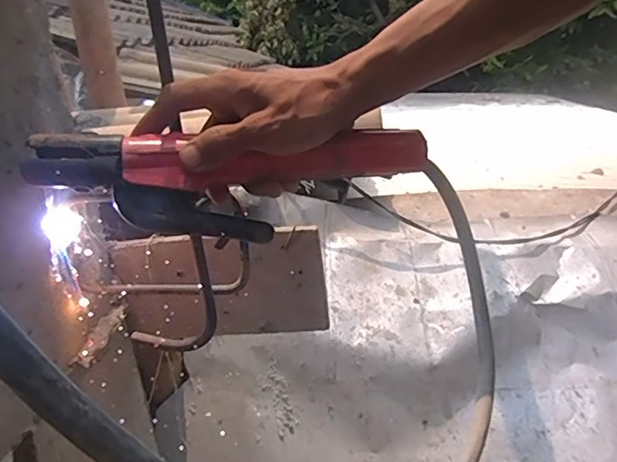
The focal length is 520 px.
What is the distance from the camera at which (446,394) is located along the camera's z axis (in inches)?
53.54

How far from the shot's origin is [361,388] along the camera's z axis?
1336mm

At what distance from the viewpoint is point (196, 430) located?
1.287 meters

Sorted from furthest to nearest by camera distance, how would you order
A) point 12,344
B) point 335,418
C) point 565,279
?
1. point 565,279
2. point 335,418
3. point 12,344

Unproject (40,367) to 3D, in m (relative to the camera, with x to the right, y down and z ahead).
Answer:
(-0.067, 0.034, 0.129)

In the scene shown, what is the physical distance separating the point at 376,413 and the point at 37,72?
118.5 cm

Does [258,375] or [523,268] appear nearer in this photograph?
[258,375]

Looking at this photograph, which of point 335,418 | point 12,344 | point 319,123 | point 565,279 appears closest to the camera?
point 12,344

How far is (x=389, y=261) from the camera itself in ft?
4.959

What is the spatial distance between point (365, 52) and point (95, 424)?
0.279 metres

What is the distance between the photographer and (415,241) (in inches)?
61.01

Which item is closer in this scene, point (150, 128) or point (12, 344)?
point (12, 344)

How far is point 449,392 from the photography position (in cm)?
136.2

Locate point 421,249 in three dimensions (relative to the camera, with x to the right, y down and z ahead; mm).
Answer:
(328, 51, 1533)

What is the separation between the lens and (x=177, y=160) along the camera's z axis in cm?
33.0

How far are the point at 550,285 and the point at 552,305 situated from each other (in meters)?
0.061

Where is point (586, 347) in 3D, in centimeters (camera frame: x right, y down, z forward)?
(72.1, 29.9, 140.0)

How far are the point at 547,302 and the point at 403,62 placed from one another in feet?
4.123

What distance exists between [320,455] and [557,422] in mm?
595

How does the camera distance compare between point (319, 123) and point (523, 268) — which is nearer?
point (319, 123)

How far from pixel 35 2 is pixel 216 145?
0.172 m

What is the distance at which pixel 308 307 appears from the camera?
1.563 feet

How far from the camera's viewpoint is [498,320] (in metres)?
1.398
